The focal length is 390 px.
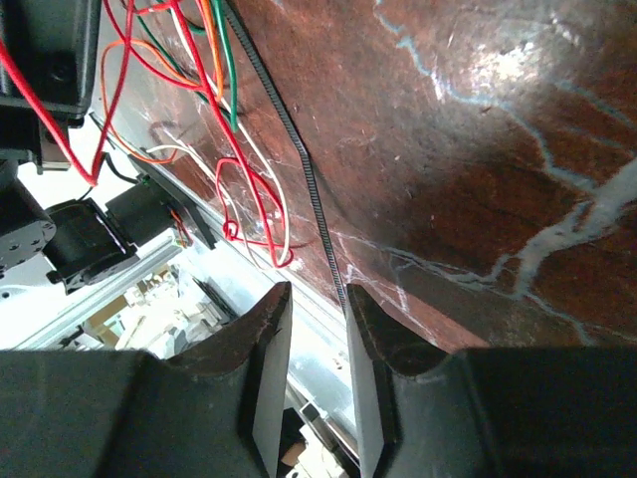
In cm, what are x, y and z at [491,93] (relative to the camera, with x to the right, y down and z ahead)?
(3.0, -2.6, 6.9)

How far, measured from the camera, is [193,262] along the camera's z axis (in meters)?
0.83

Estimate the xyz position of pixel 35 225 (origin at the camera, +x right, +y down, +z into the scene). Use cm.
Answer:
(-18.2, -1.0, 24.6)

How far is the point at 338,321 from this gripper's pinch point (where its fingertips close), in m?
0.09

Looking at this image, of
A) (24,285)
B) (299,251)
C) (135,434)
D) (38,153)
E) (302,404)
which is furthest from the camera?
(302,404)

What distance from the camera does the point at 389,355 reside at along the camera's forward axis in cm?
7.7

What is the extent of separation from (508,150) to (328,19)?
0.05 m

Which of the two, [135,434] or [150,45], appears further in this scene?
[150,45]

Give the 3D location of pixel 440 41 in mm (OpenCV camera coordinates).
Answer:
(22, -36, 70)

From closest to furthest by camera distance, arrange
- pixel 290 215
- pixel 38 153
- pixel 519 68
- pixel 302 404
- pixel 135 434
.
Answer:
pixel 135 434
pixel 519 68
pixel 38 153
pixel 290 215
pixel 302 404

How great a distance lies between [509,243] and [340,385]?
293mm

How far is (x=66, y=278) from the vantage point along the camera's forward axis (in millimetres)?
367

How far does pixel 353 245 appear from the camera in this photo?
0.15 metres

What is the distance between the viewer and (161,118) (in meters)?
0.28

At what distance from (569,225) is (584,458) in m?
0.06

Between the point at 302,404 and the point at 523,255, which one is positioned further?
the point at 302,404

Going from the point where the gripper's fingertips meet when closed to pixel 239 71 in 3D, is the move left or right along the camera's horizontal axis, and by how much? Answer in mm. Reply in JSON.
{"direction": "left", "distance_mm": 24}

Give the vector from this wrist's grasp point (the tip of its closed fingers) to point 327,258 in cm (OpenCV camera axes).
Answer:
(0.9, -1.0, 3.7)

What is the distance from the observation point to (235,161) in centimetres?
20.2

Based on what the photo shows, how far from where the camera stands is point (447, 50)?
0.231ft

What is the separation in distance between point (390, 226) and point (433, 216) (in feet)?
0.07

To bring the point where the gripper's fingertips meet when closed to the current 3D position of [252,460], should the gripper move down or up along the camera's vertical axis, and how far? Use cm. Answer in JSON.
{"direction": "down", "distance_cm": 2.4}

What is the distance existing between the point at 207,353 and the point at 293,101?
0.270 ft

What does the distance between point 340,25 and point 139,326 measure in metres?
1.52

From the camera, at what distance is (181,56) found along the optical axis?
6.83 inches

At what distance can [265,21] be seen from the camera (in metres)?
0.11

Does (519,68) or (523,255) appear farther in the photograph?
(523,255)
